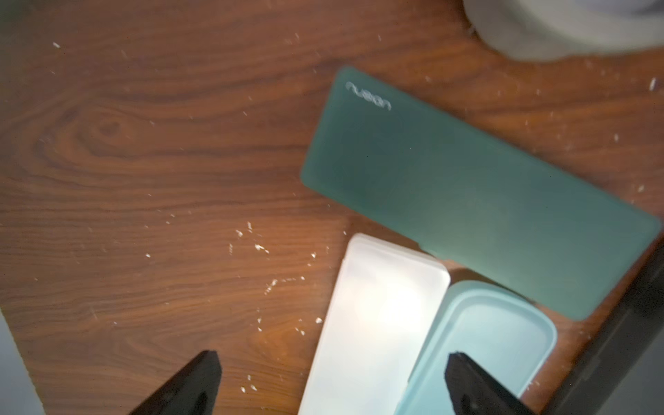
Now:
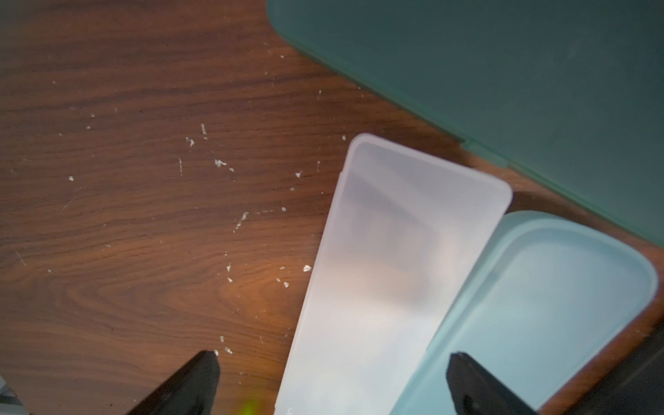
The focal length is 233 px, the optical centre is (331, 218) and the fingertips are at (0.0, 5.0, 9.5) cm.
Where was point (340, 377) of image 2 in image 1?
[344, 406]
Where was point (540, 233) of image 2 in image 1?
[476, 299]
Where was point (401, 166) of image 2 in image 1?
[382, 257]
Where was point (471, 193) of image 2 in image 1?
[424, 274]
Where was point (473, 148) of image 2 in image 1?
[424, 248]
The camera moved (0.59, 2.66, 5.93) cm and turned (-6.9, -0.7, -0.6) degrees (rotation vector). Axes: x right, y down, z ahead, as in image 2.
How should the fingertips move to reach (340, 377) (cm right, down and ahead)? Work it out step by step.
Same point in image 1: (344, 406)
Lens distortion: small, but non-square pixels can throw off triangulation
Estimated depth ≈ 14.0 cm
Right of the camera ≈ 0.5 cm
Down from the camera ≈ 8.9 cm
Offset = (right, down, depth) − fingertips = (0.5, 8.9, 14.0) − (0.0, 5.0, 9.5) = (0.5, 3.9, 4.5) cm
Between the fingers? no
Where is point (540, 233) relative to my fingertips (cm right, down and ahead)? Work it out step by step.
Same point in image 1: (476, 299)
Lens distortion: small
Without the rotation = (476, 299) rotated by (6.9, 0.7, 0.6) degrees = (474, 271)
Disparity in x = 474 − 540 = -66 px
Pixels from centre = 474 − 331 = 143 px
Depth = (focal length × move right − pixels from centre × move ahead) ÷ disparity = (233 × 0.59 − 143 × 5.93) ÷ (-66) = (137.47 − 847.99) ÷ (-66) = -710.52 ÷ (-66) = 10.8 cm
Right of the camera = (x − centre x) × depth ÷ focal length = (540 − 331) × 10.8 ÷ 233 = 9.7 cm
Down from the camera = (y − centre y) × depth ÷ focal length = (233 − 218) × 10.8 ÷ 233 = 0.7 cm
Offset = (right, down, depth) − fingertips = (9.7, 0.7, 10.8) − (0.0, 5.0, 9.5) = (9.7, -4.3, 1.3) cm
Between the fingers? no
